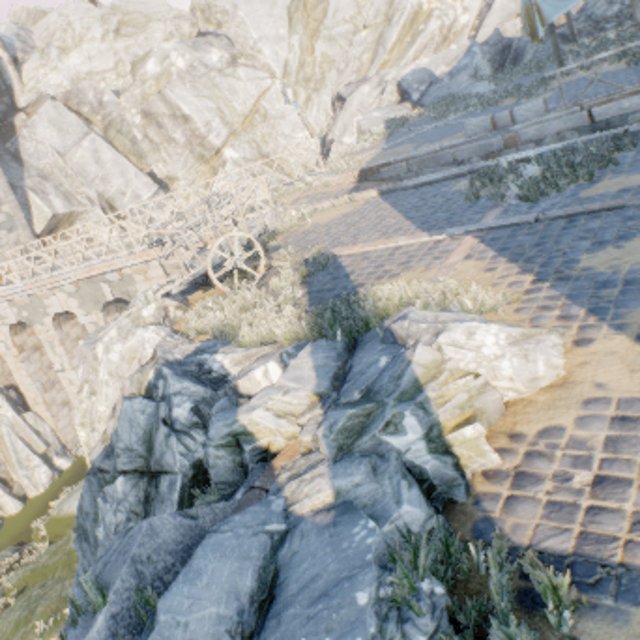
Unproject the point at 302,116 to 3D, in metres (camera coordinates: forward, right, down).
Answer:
(35.21, -1.20, -12.25)

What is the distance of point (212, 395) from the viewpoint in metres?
7.28

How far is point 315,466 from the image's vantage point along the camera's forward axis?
519cm

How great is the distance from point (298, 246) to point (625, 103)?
882 centimetres

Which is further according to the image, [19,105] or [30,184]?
[19,105]

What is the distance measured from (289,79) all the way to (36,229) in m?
17.5

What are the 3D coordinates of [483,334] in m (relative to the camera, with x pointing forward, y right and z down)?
(5.63, 1.40, 0.09)

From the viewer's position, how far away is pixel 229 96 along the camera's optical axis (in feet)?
116

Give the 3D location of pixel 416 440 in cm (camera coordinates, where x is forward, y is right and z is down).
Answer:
(482, 69, 89)

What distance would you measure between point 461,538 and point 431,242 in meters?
6.73

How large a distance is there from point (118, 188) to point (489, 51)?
21.7 m

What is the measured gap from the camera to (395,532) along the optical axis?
431 cm

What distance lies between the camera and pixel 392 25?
33537 mm

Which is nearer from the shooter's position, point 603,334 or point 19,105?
point 603,334

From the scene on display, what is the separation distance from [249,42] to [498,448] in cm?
3638

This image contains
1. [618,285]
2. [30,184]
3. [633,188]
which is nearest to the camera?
[618,285]

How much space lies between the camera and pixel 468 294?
757 centimetres

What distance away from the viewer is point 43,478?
81.5 ft

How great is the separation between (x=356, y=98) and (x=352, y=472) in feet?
103

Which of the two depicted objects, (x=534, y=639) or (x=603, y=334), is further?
(x=603, y=334)

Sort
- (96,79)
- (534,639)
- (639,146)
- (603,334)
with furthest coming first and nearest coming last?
(96,79) → (639,146) → (603,334) → (534,639)

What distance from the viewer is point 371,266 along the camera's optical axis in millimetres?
10336

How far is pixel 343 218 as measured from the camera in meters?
14.4
